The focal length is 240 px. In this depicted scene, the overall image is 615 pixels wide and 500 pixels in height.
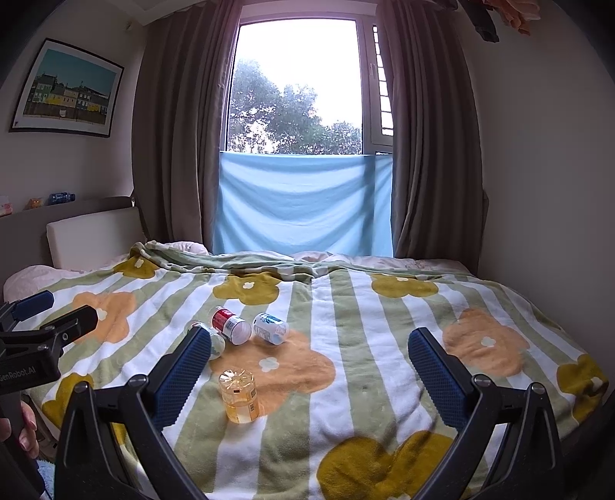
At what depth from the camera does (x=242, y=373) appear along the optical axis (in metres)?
0.35

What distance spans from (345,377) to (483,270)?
1.15 meters

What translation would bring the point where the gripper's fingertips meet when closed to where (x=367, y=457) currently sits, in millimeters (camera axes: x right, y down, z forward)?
(84, 245, 117)

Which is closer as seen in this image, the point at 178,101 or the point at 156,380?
the point at 156,380

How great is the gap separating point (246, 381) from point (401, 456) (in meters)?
0.27

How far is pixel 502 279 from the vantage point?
91.2cm

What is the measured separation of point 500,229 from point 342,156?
983mm

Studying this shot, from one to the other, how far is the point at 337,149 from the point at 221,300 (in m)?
1.09

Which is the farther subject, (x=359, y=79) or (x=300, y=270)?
(x=359, y=79)

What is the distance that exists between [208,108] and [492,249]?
1.73m

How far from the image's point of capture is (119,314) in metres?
0.53

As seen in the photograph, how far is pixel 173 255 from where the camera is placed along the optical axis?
93.4 cm

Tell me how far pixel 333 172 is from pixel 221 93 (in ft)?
2.67

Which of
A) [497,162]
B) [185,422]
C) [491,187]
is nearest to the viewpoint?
[185,422]

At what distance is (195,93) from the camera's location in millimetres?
936

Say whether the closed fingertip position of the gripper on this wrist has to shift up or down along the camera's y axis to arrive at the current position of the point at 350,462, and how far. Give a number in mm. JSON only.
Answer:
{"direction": "down", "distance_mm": 248}

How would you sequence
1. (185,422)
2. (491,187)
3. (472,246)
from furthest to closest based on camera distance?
1. (472,246)
2. (491,187)
3. (185,422)

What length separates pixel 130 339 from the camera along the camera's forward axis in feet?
1.56

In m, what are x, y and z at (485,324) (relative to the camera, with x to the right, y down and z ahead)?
(0.507, 0.178, 0.521)

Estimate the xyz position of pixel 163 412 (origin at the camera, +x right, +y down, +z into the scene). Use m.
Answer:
(-0.053, 0.054, 0.061)

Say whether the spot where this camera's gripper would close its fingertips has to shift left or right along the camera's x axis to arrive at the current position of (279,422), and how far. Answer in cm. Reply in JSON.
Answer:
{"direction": "left", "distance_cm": 4.8}

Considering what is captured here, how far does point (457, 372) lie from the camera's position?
0.07 metres

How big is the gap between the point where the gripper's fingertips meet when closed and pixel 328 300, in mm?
628

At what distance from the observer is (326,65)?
1.12m

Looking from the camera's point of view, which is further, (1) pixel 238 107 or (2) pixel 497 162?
(1) pixel 238 107

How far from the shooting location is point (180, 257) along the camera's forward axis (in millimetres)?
939

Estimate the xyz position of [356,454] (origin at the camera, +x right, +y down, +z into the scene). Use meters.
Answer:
(0.071, 0.279, 0.256)
